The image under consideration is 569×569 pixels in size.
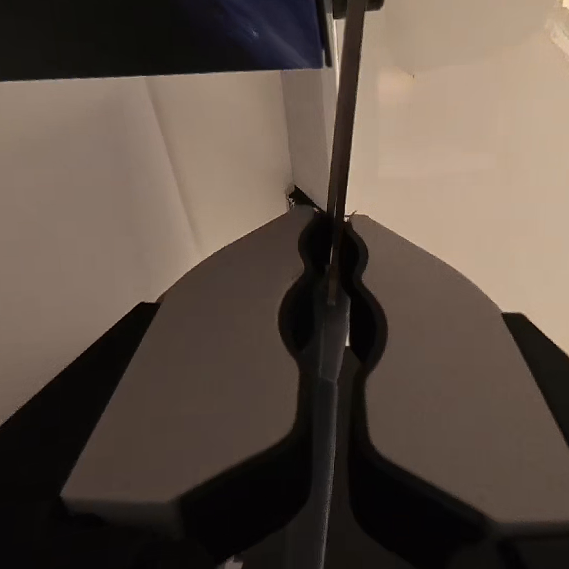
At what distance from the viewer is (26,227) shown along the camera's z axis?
1.281 feet

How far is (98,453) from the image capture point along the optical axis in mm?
73

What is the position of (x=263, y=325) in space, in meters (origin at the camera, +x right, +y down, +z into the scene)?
(-0.003, 0.006, 0.091)

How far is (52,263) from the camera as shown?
1.381ft

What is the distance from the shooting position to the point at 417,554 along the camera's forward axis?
7.1 cm

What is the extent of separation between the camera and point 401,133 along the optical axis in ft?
2.066

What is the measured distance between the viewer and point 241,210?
2.394 feet

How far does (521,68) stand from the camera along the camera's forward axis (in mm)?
562

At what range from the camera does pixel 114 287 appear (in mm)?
524

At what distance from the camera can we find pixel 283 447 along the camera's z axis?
0.072 meters
